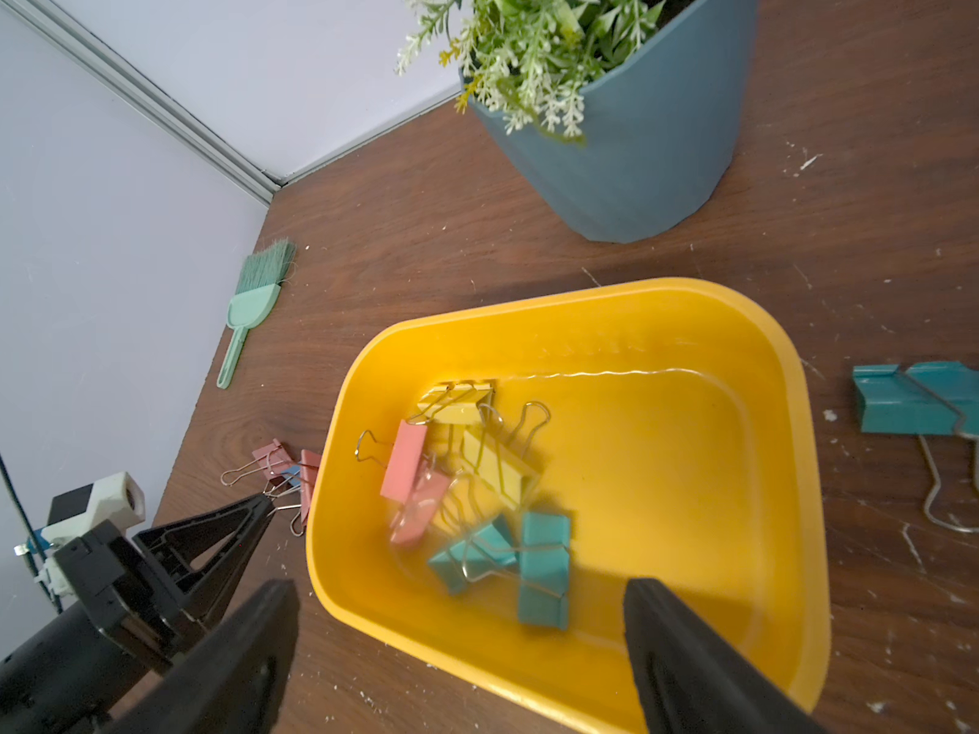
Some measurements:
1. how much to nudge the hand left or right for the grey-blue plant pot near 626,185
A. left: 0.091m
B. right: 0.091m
B
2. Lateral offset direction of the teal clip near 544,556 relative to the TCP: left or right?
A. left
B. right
B
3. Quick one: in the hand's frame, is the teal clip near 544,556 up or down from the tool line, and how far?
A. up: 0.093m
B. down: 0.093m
B
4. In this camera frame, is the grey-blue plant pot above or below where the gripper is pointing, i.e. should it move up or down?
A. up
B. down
A
